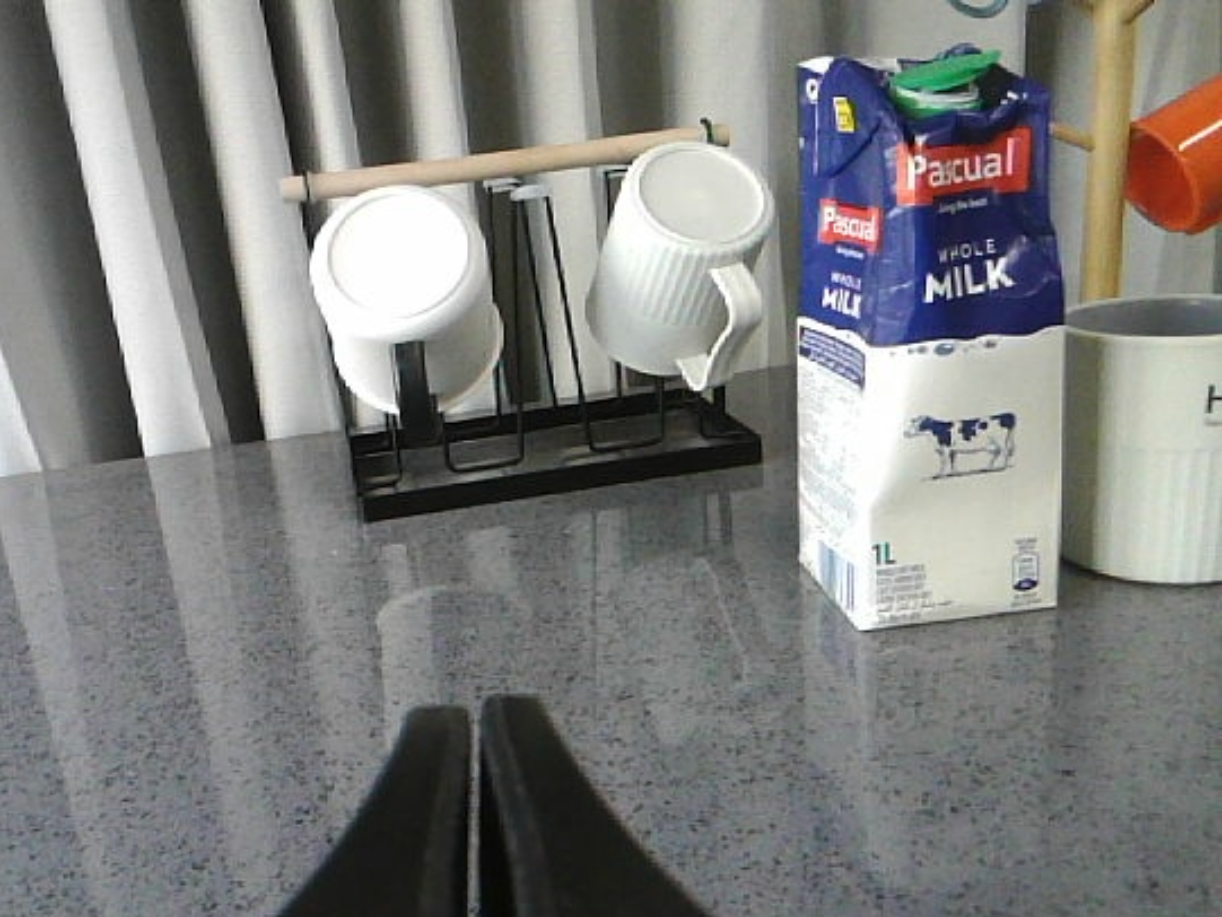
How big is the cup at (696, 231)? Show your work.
Physical span ~ 11.9 cm
Edge pixels: (649, 374), (724, 149)
Apparent span = sqrt((724 - 649)**2 + (374 - 149)**2) = 237 px
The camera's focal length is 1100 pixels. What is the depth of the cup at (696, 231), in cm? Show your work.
Distance from the camera = focal length * physical span / apparent span = 1100 * 11.9 / 237 = 55.2 cm
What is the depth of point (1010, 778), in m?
0.332
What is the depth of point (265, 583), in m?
0.537
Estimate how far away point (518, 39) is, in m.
0.705
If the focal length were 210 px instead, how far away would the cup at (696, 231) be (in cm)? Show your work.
Distance from the camera = focal length * physical span / apparent span = 210 * 11.9 / 237 = 10.5 cm
